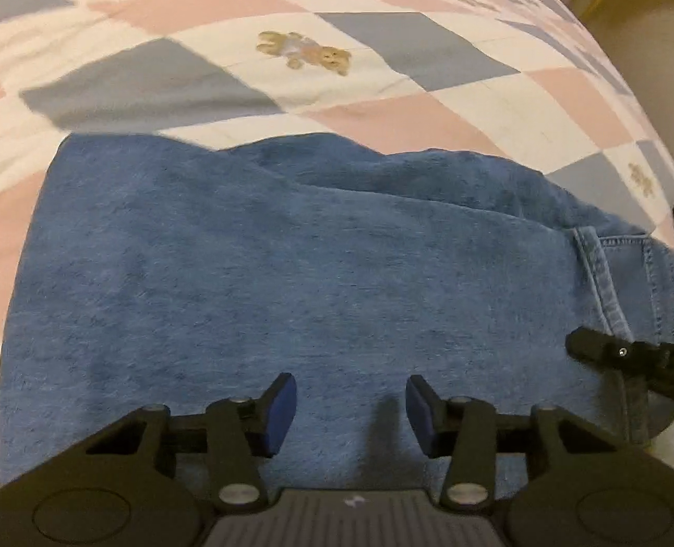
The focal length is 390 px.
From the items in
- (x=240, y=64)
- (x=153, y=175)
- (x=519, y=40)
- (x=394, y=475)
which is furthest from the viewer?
(x=519, y=40)

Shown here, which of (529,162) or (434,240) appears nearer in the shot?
(434,240)

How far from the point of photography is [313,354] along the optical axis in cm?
16.0

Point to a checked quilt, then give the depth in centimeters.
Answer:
(361,87), 29.0 centimeters

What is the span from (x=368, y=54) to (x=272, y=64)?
0.096 m

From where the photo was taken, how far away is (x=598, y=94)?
0.421 metres

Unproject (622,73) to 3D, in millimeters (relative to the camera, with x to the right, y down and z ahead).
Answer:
(1483, -1082, 1418)

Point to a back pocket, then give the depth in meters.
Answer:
(622, 280), 0.249 meters

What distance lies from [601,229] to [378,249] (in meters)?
0.205

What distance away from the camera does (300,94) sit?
0.265 metres

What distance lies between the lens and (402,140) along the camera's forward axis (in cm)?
28.0

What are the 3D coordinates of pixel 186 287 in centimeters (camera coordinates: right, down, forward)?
(-6.3, 0.6, 15.4)

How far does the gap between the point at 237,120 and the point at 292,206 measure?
0.098 metres

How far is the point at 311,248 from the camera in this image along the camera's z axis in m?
0.177

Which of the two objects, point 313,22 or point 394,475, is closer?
point 394,475

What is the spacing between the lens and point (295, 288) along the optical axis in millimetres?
168

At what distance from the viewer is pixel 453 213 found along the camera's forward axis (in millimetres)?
211

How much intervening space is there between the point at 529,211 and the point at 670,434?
287mm

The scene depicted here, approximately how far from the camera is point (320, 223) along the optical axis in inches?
7.28
